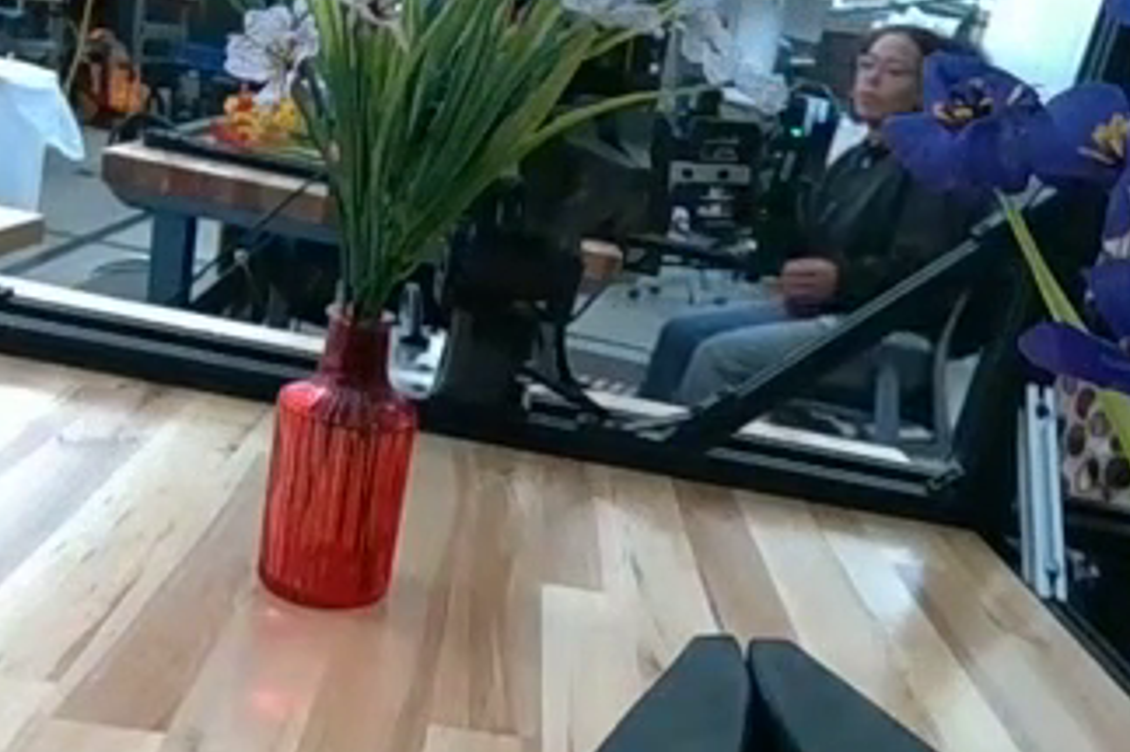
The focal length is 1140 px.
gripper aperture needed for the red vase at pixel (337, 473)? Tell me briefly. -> I'd estimate 0.057 meters.
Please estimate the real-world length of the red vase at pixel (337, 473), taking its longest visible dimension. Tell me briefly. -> 0.127 meters, roughly.
